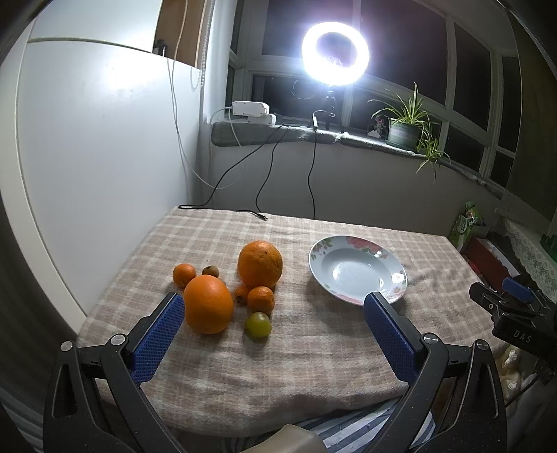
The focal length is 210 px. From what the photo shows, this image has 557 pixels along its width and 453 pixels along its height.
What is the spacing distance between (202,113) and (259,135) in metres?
0.218

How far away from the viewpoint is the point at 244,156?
2.262 ft

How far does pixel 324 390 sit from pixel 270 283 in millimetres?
164

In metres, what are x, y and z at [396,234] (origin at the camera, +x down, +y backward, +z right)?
(0.006, -0.499, 0.319)

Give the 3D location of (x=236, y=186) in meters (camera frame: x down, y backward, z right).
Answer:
(-0.161, -0.745, -0.138)

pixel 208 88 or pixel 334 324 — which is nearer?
pixel 334 324

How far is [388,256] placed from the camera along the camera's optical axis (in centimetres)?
36.5

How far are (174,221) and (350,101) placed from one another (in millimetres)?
1332

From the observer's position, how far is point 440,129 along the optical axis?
1.197m

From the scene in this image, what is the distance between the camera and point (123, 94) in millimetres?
249

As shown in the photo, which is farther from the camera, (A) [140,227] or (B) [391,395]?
(A) [140,227]

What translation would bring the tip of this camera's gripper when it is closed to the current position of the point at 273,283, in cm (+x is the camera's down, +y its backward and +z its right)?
(3.9, -17.4, -0.2)

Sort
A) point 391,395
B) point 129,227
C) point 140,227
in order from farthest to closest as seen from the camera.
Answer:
point 140,227 > point 129,227 > point 391,395

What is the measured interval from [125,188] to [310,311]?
387 mm

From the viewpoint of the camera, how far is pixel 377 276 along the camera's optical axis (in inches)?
13.77

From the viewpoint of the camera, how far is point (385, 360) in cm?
21.5

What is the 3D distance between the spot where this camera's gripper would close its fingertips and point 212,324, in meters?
0.134

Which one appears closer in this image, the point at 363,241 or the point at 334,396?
the point at 334,396

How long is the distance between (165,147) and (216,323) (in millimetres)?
442

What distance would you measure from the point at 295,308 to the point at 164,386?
7.93 inches

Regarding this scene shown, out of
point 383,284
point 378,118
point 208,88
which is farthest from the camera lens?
point 378,118

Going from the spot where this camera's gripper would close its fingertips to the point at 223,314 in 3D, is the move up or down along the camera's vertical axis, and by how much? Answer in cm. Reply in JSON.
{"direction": "down", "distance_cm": 5.9}

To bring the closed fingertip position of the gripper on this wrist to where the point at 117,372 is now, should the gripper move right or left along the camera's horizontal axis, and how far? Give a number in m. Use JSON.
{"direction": "left", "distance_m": 0.050}

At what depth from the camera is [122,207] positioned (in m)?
0.325

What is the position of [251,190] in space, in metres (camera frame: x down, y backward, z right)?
(-0.150, -0.751, -0.084)

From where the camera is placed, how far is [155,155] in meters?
0.417

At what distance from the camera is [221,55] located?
24.84 inches
